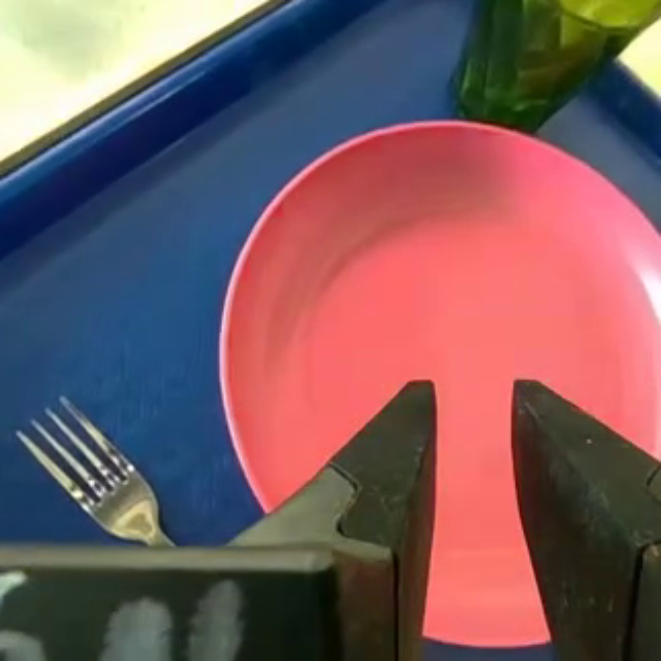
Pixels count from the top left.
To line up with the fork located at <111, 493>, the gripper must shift left.
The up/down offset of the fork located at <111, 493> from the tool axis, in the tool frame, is 0.118 metres down.
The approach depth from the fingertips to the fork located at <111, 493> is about 0.138 metres.
